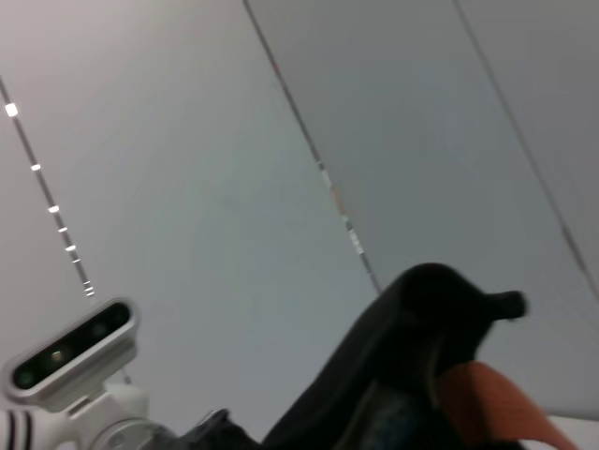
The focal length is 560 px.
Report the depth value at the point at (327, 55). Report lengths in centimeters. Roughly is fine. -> Maybe 81 centimeters.
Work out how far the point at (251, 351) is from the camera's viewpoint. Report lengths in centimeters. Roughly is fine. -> Looks like 85 centimeters.
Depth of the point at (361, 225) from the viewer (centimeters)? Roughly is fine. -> Estimated at 88 centimeters.
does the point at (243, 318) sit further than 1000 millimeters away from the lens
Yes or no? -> no
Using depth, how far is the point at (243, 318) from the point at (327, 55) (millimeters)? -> Roughly 401 millimeters.
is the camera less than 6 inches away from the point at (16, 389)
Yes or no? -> no
